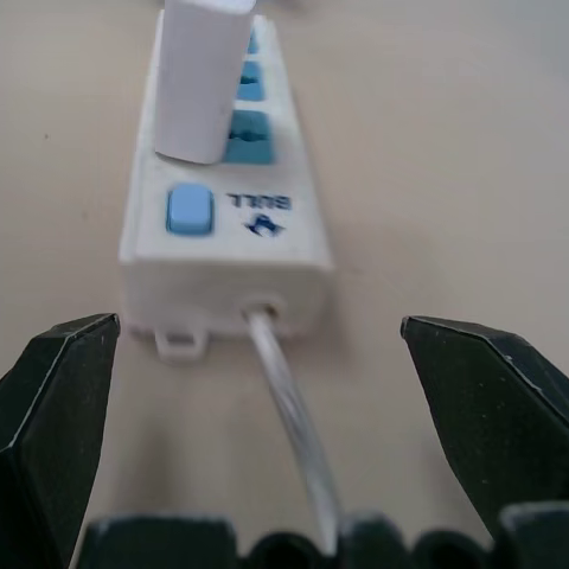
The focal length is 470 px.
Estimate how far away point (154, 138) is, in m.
0.146
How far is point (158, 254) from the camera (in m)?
0.122
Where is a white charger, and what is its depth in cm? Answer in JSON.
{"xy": [224, 237], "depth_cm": 12.9}
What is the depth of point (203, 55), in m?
0.125
